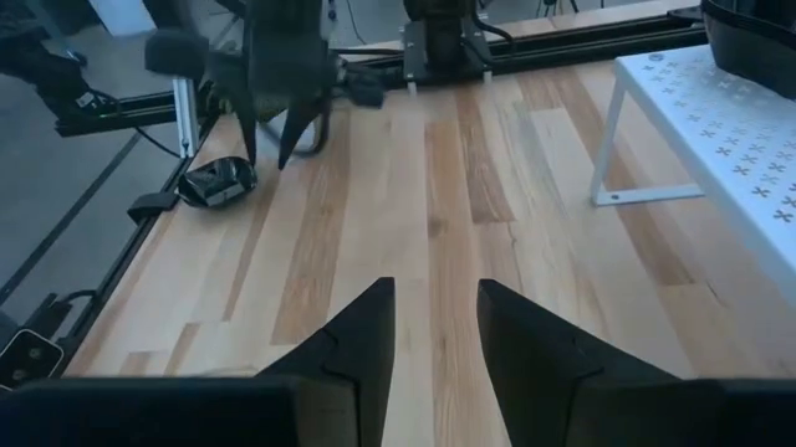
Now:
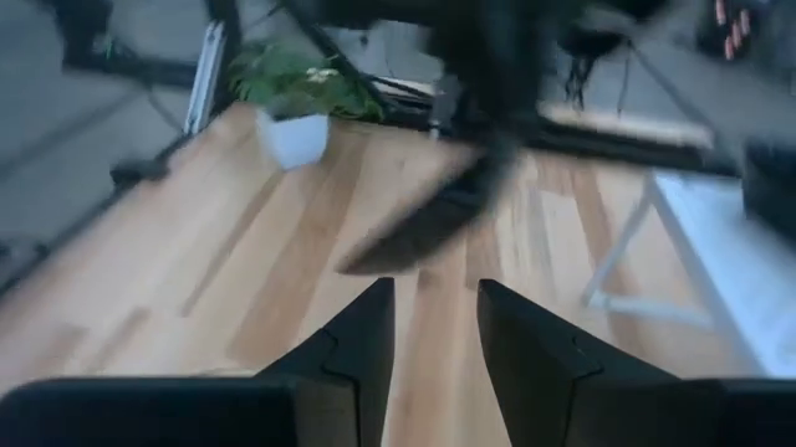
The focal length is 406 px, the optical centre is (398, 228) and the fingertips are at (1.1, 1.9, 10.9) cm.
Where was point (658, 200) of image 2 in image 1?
[628, 84]
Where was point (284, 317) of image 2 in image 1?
[314, 298]
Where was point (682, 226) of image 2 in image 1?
[657, 105]
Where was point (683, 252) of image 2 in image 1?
[665, 132]
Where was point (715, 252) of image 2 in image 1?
[696, 125]
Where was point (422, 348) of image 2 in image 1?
[444, 289]
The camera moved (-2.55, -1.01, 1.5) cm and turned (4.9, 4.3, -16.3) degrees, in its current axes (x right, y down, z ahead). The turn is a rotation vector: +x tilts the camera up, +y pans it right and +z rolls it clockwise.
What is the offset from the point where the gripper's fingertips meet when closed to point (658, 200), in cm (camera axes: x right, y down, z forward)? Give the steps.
Same point in image 1: (628, 84)
Lens distortion: small
With the camera's turn undone = (628, 84) rotated by (-4.9, -4.3, 16.3) degrees = (610, 188)
Parallax in x = 610 − 658 = -48 px
Pixels from centre = 610 − 398 = 212 px
Depth = (focal length × move right − pixels from centre × move ahead) ÷ parallax = (406 × (-2.55) − 212 × 1.5) ÷ (-48) = (-1035.3 − 318) ÷ (-48) = -1353.3 ÷ (-48) = 28.2 cm
Right of the camera ≈ 18.3 cm
Down from the camera ≈ -2.0 cm
Offset = (right, down, depth) − fingertips = (18.3, -2.0, 28.2) − (1.1, 1.9, 10.9) = (17.2, -3.9, 17.3) cm
Is that point where the fingertips would close? no
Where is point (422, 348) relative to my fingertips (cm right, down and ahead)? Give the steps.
Same point in image 1: (444, 289)
Lens distortion: small
With the camera's turn undone = (444, 289) rotated by (-4.9, -4.3, 16.3) degrees = (390, 331)
Parallax in x = 390 − 422 = -32 px
Pixels from centre = 390 − 398 = -8 px
Depth = (focal length × move right − pixels from centre × move ahead) ÷ parallax = (406 × (-2.55) − (-8) × 1.5) ÷ (-32) = (-1035.3 − (-12)) ÷ (-32) = -1023.3 ÷ (-32) = 32.0 cm
Right of the camera = (x − centre x) × depth ÷ focal length = (422 − 398) × 32.0 ÷ 406 = 1.9 cm
Down from the camera = (y − centre y) × depth ÷ focal length = (348 − 228) × 32.0 ÷ 406 = 9.5 cm
Offset = (right, down, depth) − fingertips = (1.9, 9.5, 32.0) − (1.1, 1.9, 10.9) = (0.8, 7.6, 21.1) cm
Is that point where the fingertips would close? no
